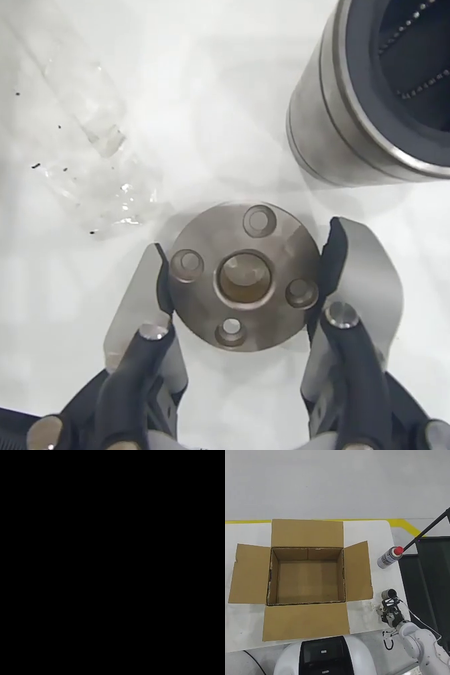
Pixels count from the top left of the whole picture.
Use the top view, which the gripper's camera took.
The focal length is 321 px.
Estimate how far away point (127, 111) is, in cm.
12.7
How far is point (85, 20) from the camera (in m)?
0.121
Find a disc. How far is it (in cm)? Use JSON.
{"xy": [245, 279], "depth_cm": 11.1}
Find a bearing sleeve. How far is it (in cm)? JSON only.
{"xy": [433, 59], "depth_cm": 8.7}
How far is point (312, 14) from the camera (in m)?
0.122
